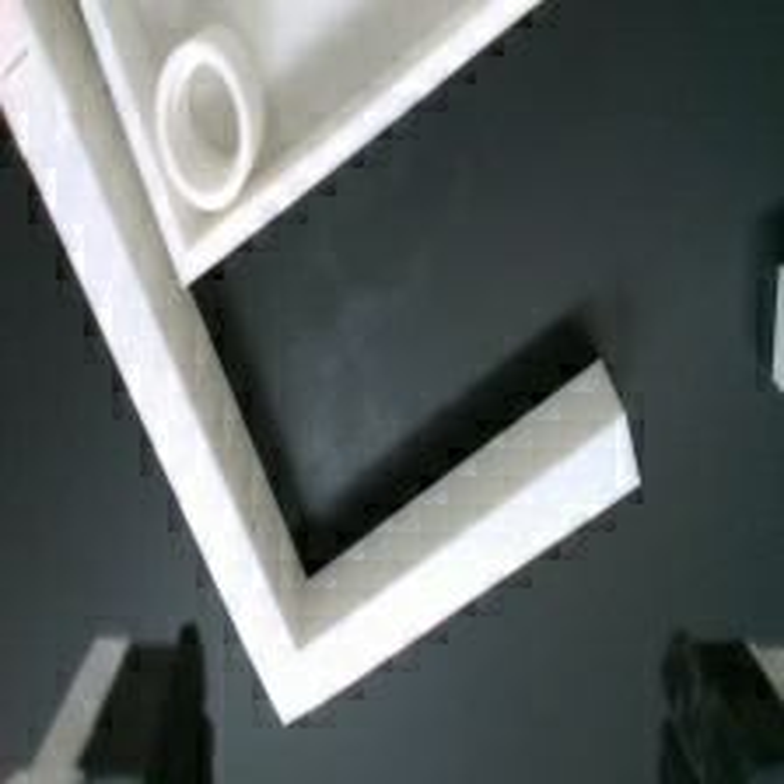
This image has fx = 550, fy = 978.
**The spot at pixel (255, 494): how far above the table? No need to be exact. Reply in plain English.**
It's 16mm up.

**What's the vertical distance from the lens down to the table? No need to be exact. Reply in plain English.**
The camera is at 222mm.

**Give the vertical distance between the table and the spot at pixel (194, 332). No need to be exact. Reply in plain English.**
Its height is 18mm.

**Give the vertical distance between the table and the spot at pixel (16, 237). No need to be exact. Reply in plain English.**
It's 0mm up.

